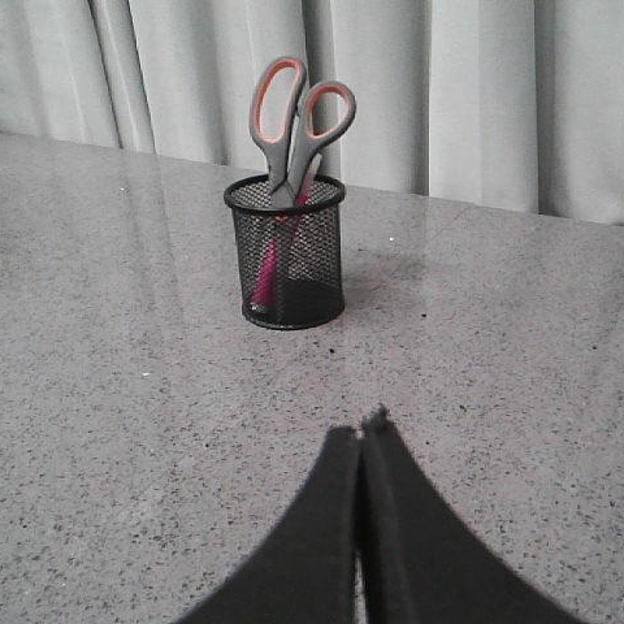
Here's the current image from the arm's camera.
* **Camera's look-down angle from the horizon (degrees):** 28°
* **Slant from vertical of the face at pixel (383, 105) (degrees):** 1°
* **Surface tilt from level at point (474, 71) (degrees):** 86°
